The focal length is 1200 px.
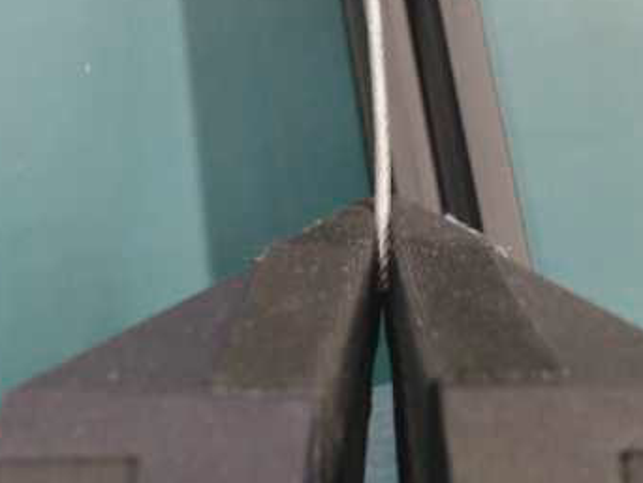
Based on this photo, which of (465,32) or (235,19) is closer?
(465,32)

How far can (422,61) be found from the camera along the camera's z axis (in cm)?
19.6

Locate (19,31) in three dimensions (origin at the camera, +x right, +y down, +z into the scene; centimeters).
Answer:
(-5.7, -4.0, 22.5)

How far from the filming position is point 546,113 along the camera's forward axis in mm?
232

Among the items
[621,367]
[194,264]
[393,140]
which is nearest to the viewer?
[621,367]

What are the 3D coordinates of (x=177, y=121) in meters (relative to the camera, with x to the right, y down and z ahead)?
(-0.027, -0.022, 0.223)

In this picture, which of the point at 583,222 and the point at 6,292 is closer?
the point at 6,292

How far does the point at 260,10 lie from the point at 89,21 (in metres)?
0.033

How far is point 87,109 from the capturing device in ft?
0.726

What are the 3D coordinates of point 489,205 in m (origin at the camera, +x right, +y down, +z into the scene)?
(0.026, -0.006, 0.185)

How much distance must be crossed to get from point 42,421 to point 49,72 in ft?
0.546

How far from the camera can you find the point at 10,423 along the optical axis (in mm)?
66

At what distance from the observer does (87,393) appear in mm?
68

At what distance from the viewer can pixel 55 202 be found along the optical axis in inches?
8.46

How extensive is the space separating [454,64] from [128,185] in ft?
0.212

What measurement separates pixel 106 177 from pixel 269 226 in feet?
0.102

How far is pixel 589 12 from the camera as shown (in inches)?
9.48

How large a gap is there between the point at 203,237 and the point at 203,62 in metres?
0.035

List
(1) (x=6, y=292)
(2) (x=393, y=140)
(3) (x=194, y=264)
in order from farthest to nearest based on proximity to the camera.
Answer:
1. (3) (x=194, y=264)
2. (2) (x=393, y=140)
3. (1) (x=6, y=292)

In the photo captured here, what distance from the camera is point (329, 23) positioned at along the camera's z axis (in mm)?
233

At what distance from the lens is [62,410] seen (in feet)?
0.218

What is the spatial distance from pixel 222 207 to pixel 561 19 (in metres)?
0.080

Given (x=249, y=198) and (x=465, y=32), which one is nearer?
(x=465, y=32)
